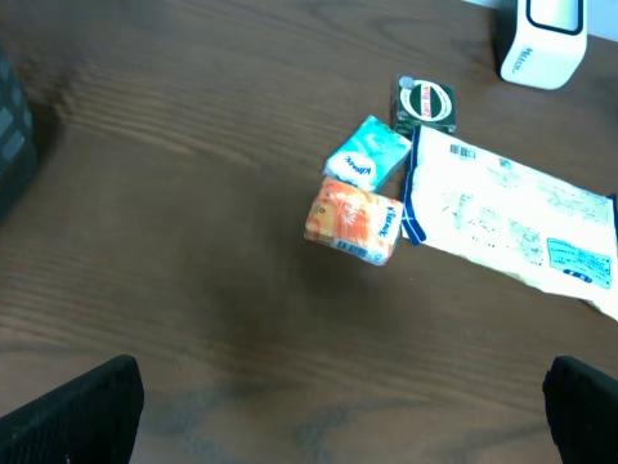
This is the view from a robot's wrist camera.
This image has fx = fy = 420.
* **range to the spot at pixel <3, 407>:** 28.1 centimetres
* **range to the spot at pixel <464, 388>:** 31.9 centimetres
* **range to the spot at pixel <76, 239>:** 33.8 centimetres
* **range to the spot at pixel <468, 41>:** 51.7 centimetres
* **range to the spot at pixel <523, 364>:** 33.4 centimetres
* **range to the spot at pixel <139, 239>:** 34.4 centimetres
